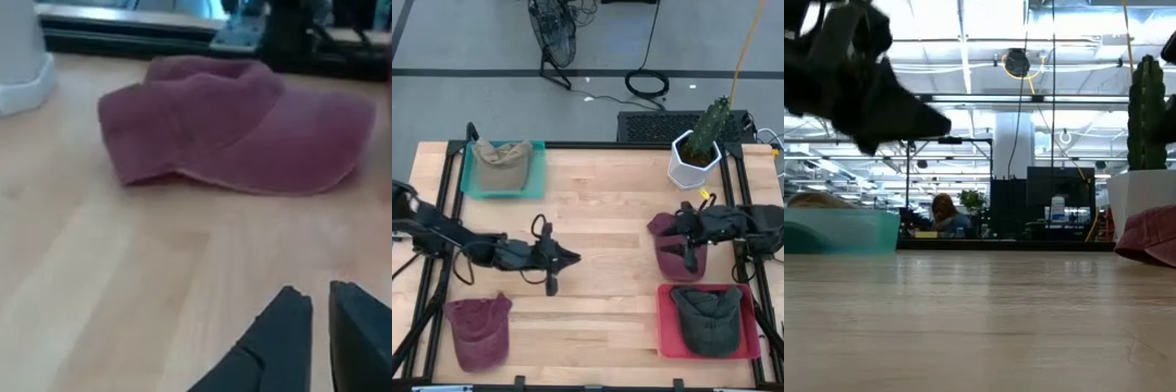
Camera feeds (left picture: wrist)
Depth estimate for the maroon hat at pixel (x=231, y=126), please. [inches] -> Its depth is about 14.2 in.
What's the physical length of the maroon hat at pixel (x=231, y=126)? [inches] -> It comes to about 7.6 in.
